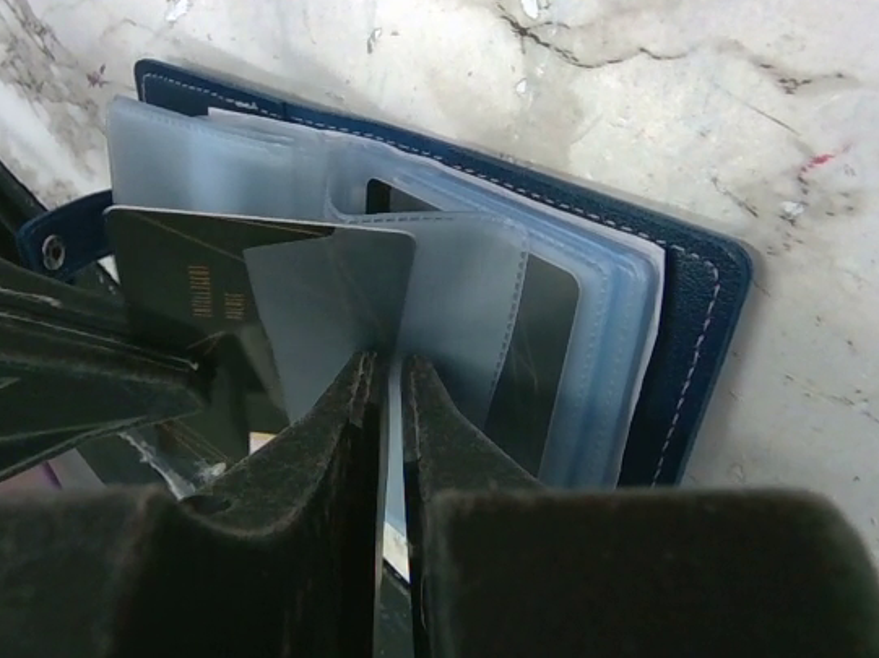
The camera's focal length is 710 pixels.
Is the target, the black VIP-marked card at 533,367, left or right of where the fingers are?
right
